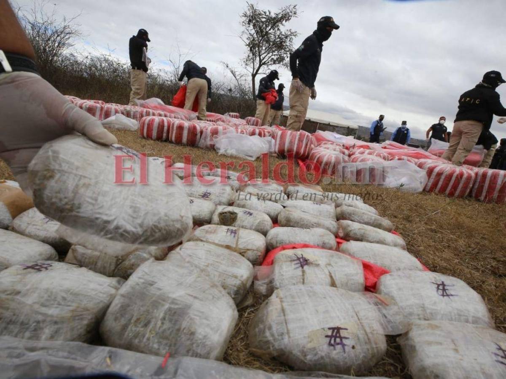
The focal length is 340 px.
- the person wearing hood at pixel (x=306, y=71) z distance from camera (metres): 4.69
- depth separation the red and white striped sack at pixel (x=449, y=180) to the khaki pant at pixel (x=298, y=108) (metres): 1.00
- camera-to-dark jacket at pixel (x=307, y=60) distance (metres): 4.63
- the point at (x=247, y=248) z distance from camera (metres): 2.03
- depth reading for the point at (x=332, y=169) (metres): 4.04
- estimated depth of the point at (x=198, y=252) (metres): 1.87
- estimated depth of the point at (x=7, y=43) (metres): 1.55
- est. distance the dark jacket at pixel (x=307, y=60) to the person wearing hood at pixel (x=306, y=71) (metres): 0.15
